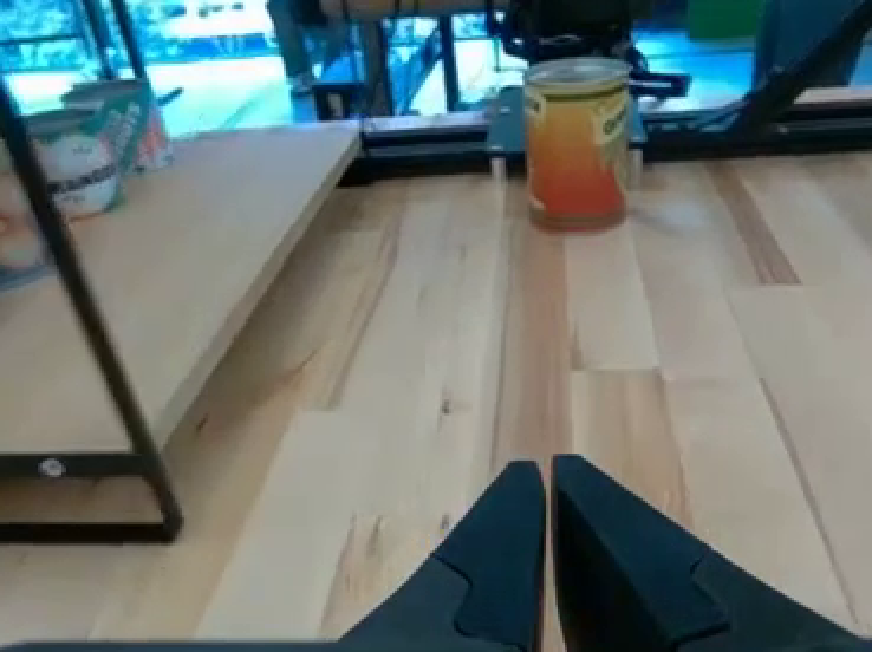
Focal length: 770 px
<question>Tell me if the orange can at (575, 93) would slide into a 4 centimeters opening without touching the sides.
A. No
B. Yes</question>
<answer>A</answer>
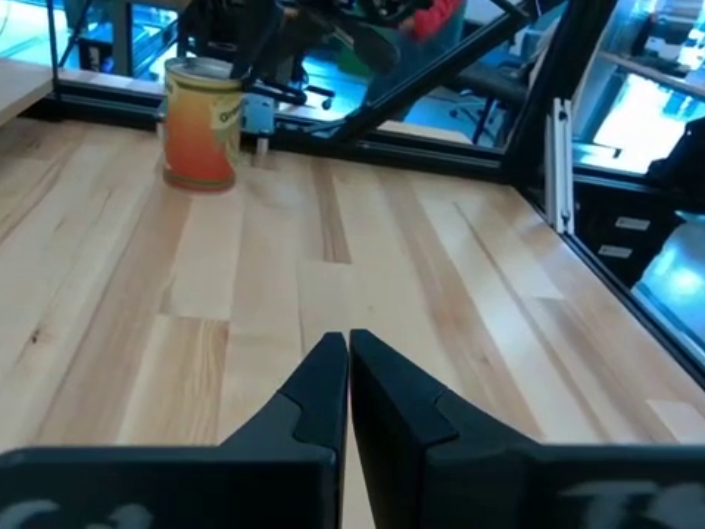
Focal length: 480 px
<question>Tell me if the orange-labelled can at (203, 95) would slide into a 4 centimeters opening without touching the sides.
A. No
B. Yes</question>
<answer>A</answer>
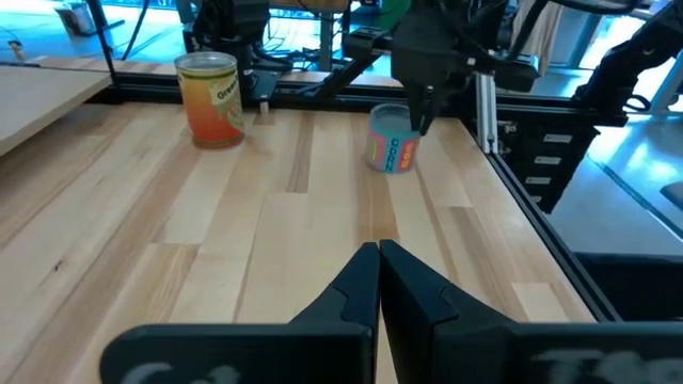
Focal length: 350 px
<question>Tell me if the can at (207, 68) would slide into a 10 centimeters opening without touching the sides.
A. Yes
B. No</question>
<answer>A</answer>
